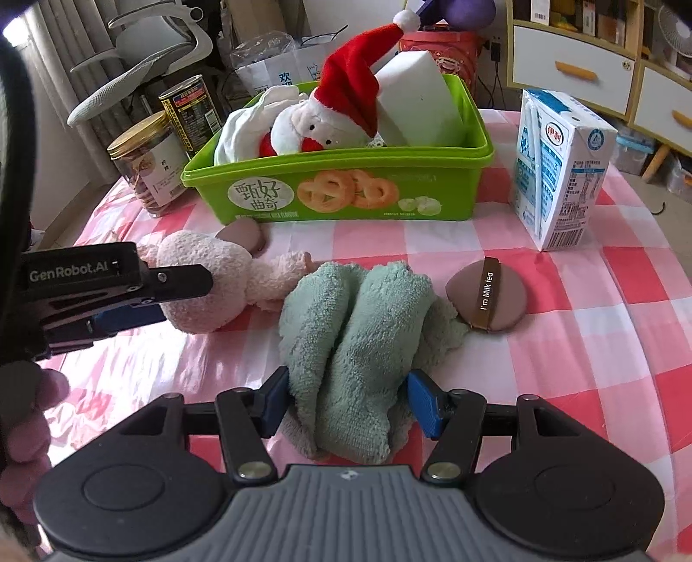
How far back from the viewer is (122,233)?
329 millimetres

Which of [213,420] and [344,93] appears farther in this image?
[344,93]

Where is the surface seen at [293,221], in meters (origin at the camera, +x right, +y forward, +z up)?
(-0.046, 0.265, 0.067)

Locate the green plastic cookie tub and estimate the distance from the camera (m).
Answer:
(346,190), 0.230 m

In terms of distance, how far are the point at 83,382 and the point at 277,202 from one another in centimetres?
23.9

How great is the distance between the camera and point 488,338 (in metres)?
0.176

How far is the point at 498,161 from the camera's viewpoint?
276mm

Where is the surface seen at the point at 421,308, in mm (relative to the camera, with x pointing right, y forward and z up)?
(31, 135, -3)

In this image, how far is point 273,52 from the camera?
831 mm

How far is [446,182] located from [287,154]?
114 mm

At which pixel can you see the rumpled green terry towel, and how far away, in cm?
(363, 346), 12.6 cm

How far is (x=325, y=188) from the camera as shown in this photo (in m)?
0.231

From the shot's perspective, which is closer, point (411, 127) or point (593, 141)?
point (593, 141)

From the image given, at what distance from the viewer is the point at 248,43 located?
0.804 m

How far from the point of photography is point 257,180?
231 millimetres

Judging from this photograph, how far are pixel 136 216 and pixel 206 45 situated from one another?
92.9 centimetres

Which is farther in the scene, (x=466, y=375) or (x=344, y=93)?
(x=344, y=93)

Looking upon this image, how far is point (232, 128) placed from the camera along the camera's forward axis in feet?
0.776

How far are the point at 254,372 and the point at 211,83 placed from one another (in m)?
1.847
